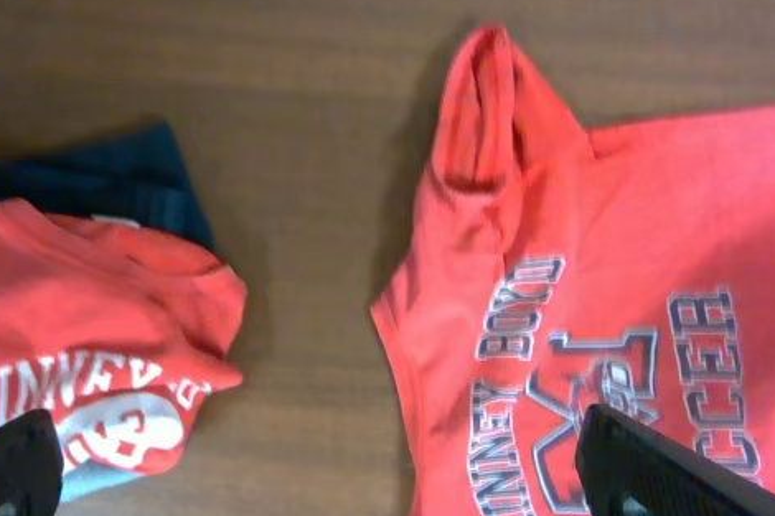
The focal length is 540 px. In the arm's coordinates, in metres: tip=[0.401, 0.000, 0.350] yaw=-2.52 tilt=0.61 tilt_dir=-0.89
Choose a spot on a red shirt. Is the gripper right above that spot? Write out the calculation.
Red shirt: at (620, 277)
Where the gripper would land: (338, 351)
Gap right in the image ≈ 0.238 m
Gap up in the image ≈ 0.063 m
Image right, in the arm's axes = (cos(yaw), sin(yaw)) = (cos(-2.52), sin(-2.52)) = (-0.813, -0.582)
Image up, in the arm's axes = (-sin(yaw), cos(yaw)) = (0.582, -0.813)
Move = gap right * image right + gap up * image up = 0.238 * (-0.813, -0.582) + 0.063 * (0.582, -0.813) = (-0.157, -0.190) m
Target = tip + move = (0.401, 0.000) + (-0.157, -0.190) = (0.244, -0.190) m
Distance to move = sqrt((-0.157)^2 + (-0.190)^2) = 0.246 m
Lined up (within 0.02 m)? 0.246 >= 0.02, so no
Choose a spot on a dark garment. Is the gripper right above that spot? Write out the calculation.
Dark garment: at (117, 177)
Where the gripper would land: (338, 351)
Gap right in the image ≈ -0.189 m
Gap up in the image ≈ 0.144 m
Image right, in the arm's axes = (cos(yaw), sin(yaw)) = (cos(-2.52), sin(-2.52)) = (-0.813, -0.582)
Image up, in the arm's axes = (-sin(yaw), cos(yaw)) = (0.582, -0.813)
Move = gap right * image right + gap up * image up = -0.189 * (-0.813, -0.582) + 0.144 * (0.582, -0.813) = (0.237, -0.007) m
Target = tip + move = (0.401, 0.000) + (0.237, -0.007) = (0.638, -0.007) m
Distance to move = sqrt(0.237^2 + (-0.007)^2) = 0.237 m
Lined up (within 0.02 m)? 0.237 >= 0.02, so no
